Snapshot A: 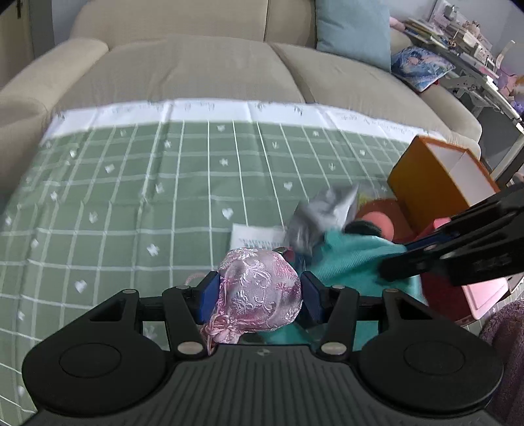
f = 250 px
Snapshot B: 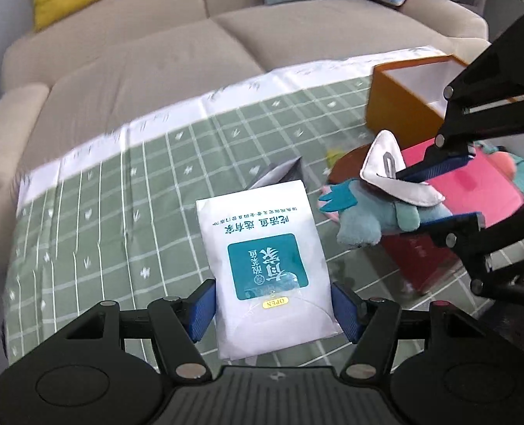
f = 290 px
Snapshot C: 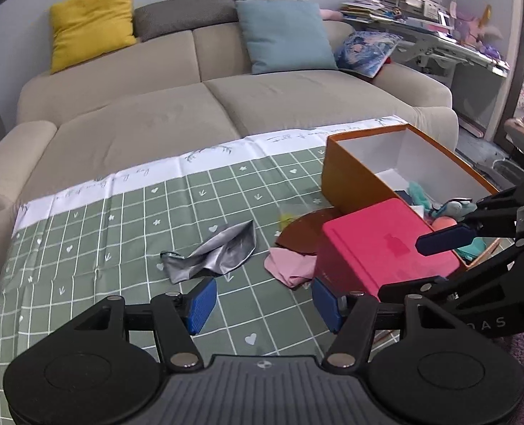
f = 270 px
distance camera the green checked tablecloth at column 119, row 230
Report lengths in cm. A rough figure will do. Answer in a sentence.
I'd estimate 42 centimetres.

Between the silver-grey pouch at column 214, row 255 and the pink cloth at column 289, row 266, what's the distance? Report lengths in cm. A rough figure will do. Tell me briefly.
roughly 10 centimetres

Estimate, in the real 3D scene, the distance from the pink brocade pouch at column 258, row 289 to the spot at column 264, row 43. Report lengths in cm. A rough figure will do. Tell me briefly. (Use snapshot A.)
~102 centimetres

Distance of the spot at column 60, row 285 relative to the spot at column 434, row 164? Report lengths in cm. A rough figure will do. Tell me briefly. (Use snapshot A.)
roughly 54 centimetres

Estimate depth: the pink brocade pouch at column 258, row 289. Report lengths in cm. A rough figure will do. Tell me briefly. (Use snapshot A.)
Close to 13 centimetres.

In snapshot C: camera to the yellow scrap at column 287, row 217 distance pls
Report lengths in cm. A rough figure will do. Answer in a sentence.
The yellow scrap at column 287, row 217 sits about 43 centimetres away.

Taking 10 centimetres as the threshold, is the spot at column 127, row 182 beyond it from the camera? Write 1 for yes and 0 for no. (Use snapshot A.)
1

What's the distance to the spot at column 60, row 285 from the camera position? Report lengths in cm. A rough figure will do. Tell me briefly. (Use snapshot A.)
21 centimetres.

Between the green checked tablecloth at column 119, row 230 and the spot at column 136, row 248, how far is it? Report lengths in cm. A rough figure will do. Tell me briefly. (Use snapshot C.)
7 centimetres or so.

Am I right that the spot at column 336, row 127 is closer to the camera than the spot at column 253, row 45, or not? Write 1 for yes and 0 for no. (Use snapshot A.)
1

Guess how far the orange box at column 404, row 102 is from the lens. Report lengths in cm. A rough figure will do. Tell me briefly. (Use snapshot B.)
About 33 centimetres.

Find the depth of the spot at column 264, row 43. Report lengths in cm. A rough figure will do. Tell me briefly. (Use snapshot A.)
Somewhere near 81 centimetres.

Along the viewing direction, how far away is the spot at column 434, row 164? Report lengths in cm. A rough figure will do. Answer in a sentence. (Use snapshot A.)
I'd say 30 centimetres.

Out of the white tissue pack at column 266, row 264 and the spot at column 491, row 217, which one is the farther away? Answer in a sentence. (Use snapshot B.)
The spot at column 491, row 217 is farther.

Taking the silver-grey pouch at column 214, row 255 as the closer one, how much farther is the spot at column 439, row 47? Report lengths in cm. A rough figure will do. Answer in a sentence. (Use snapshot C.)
The spot at column 439, row 47 is farther by 61 centimetres.

